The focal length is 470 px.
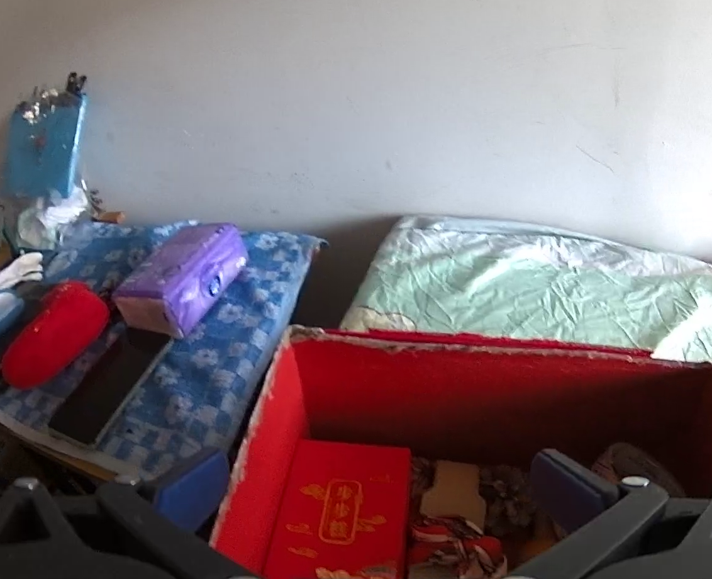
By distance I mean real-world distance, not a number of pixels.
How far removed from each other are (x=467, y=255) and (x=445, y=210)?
0.366 ft

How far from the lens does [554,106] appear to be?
540 mm

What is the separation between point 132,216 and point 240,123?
32.6 cm

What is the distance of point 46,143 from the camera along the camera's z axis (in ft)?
2.296

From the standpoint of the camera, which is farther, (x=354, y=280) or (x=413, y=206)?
(x=354, y=280)

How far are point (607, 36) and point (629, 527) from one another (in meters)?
0.597

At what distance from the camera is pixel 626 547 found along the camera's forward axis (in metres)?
0.063

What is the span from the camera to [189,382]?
0.457m

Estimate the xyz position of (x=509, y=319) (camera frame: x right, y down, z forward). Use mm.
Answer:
(167, 31, 494)

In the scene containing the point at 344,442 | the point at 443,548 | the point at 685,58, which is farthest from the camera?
the point at 685,58

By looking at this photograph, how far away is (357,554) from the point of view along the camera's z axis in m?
0.253

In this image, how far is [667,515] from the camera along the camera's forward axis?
69 millimetres

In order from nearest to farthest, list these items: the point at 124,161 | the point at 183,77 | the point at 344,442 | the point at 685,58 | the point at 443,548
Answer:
the point at 443,548 → the point at 344,442 → the point at 685,58 → the point at 183,77 → the point at 124,161

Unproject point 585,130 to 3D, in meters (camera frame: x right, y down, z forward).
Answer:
(0.297, -0.218, 0.543)

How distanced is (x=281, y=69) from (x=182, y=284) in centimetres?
34.4

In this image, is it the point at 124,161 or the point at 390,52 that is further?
the point at 124,161

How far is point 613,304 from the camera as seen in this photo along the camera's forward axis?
510 mm

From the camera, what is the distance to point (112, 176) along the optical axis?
0.807m

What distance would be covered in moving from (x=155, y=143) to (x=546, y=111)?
2.052 ft

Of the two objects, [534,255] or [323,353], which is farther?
[534,255]

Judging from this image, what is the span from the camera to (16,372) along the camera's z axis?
417mm

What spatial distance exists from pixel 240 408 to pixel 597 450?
1.080 feet

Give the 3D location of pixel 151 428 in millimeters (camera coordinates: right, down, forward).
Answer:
(-200, 130, 410)
